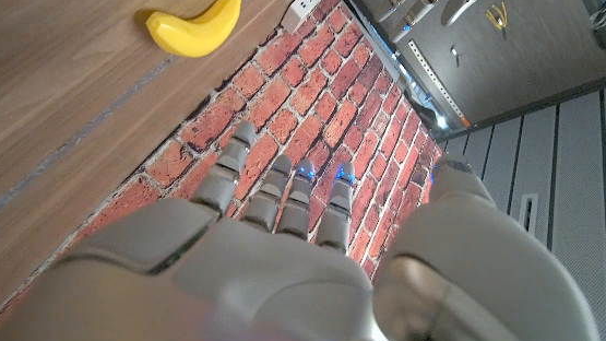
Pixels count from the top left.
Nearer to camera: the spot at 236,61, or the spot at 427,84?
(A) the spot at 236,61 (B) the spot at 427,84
A
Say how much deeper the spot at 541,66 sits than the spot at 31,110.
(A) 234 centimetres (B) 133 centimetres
B
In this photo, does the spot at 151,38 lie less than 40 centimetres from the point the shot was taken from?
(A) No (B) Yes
B
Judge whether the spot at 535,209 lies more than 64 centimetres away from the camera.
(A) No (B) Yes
B
